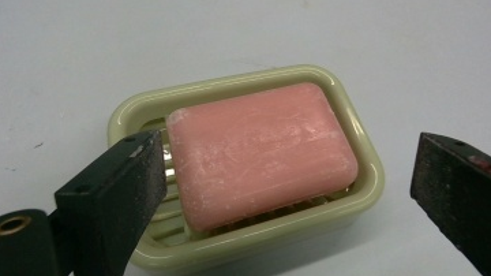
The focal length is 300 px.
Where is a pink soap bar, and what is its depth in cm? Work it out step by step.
Pixel: (263, 157)
Edge pixels: (176, 173), (342, 132)
Size in pixels = sqrt((342 - 176)^2 + (173 - 132)^2) = 171 px
True size ≈ 7.3 cm
Distance = focal length * true size / size in pixels = 300 * 7.3 / 171 = 12.8 cm
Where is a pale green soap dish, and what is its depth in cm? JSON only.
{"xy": [173, 253], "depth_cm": 11.5}
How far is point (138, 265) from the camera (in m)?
0.12
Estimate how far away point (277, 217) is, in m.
0.13
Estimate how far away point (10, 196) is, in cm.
14.9
